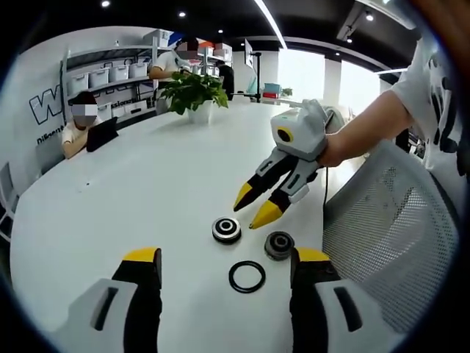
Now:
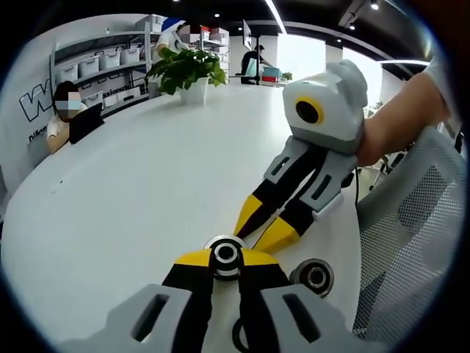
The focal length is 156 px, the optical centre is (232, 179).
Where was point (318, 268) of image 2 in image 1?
[281, 236]
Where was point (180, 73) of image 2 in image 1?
[189, 96]
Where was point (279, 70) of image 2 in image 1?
[279, 86]
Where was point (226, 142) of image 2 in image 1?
[227, 158]
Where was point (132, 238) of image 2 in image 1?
[162, 220]
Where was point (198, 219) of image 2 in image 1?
[208, 208]
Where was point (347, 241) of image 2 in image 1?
[311, 226]
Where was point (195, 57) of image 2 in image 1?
[202, 82]
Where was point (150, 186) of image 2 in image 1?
[173, 188]
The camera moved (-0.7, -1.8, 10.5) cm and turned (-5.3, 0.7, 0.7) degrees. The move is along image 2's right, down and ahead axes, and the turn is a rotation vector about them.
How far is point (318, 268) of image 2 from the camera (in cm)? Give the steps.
Same point in image 1: (281, 236)
Lens distortion: too large to triangulate
Estimated depth ≈ 10.6 cm
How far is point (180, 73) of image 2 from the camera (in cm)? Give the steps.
Same point in image 1: (189, 96)
Lens distortion: too large to triangulate
Estimated depth ≈ 53.3 cm
